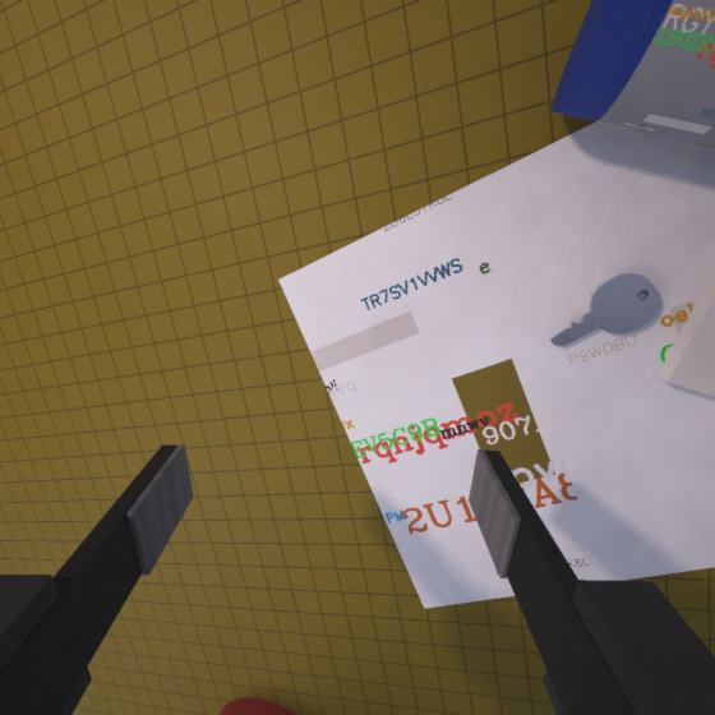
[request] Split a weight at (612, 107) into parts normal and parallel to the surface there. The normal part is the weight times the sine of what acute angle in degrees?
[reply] 11 deg.
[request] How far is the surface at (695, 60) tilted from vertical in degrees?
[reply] 53 deg.
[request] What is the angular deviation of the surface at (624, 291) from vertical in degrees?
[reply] 90 deg.
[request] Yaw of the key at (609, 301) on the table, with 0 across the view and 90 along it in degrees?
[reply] 34 deg.
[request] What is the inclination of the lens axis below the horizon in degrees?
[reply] 71 deg.
